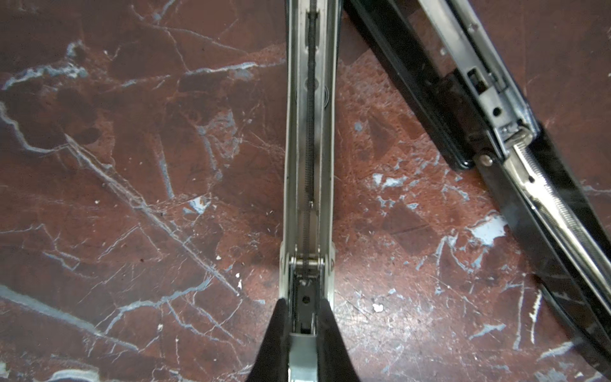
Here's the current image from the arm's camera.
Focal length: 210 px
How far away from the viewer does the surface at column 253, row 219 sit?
about 5.1 in
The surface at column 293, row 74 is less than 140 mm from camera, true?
yes
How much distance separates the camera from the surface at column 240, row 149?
about 5.1 in
